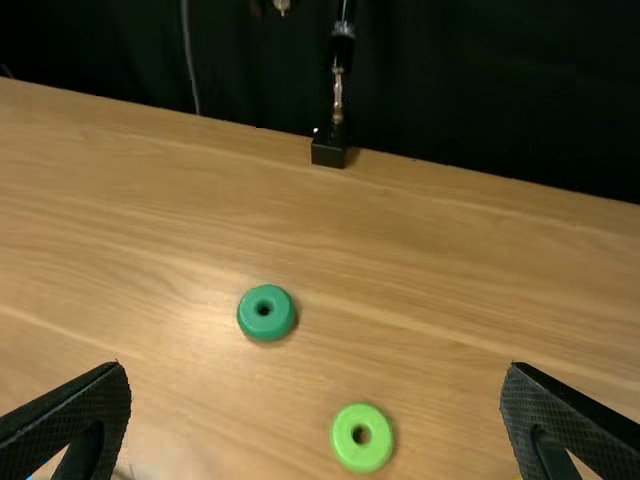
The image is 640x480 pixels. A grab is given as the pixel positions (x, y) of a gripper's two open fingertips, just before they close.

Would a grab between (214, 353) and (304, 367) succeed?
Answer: No

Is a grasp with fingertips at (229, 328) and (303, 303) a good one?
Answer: Yes

